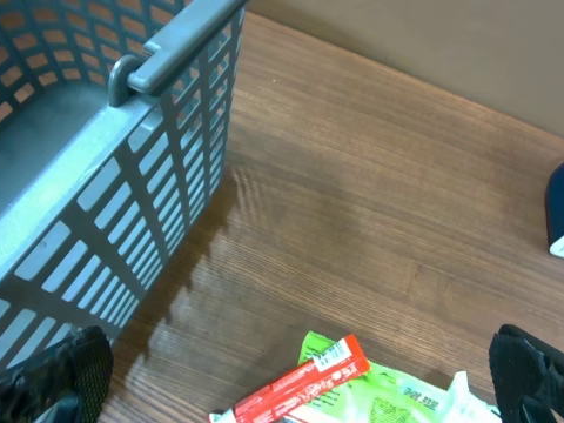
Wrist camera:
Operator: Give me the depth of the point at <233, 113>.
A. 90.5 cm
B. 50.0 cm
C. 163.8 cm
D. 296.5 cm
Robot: B.
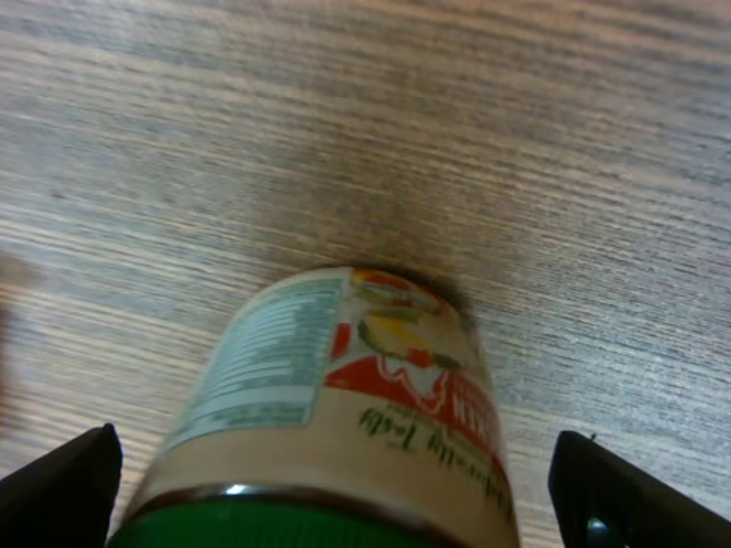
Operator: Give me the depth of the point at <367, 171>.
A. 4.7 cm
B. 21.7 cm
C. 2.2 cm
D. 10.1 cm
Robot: D.
